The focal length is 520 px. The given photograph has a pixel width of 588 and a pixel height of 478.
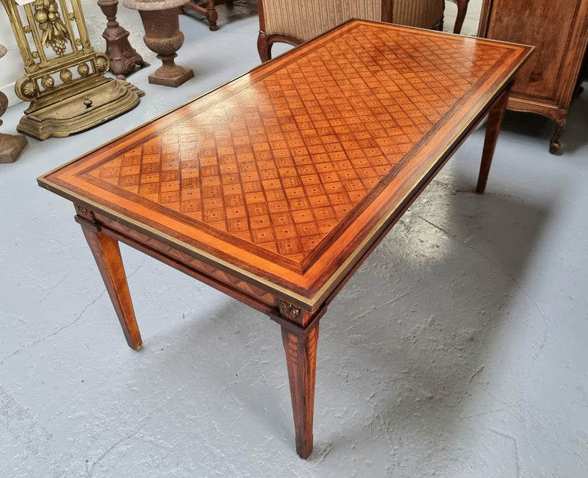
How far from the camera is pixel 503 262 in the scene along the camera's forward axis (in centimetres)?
203

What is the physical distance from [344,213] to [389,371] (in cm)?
67

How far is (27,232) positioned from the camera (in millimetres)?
2271

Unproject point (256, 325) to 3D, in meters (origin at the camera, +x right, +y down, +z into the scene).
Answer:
(-0.13, 0.30, 1.82)

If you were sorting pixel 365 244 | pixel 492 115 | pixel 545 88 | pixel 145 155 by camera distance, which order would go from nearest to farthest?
pixel 365 244 → pixel 145 155 → pixel 492 115 → pixel 545 88

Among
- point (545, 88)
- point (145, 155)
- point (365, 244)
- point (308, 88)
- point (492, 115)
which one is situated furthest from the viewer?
point (545, 88)

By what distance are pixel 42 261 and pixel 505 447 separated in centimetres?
182

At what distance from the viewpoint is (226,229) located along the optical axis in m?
1.17

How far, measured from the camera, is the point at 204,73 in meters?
3.66

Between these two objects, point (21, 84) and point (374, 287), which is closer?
point (374, 287)

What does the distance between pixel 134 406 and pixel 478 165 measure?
196 cm

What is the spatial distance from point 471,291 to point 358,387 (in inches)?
24.2

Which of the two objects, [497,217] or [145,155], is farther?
[497,217]

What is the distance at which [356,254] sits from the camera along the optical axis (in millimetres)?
1109

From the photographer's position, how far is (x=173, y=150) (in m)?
1.47

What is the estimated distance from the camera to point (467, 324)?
1.79 m

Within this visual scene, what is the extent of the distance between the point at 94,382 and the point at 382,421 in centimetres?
91

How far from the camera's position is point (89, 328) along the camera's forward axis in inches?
72.1

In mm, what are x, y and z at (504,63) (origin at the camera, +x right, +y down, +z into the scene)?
(773, -644, 1895)

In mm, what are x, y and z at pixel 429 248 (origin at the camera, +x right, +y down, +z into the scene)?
(554, 38, 2107)

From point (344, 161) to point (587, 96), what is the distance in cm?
250

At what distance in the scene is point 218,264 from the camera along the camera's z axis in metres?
1.09

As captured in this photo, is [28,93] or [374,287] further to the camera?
[28,93]
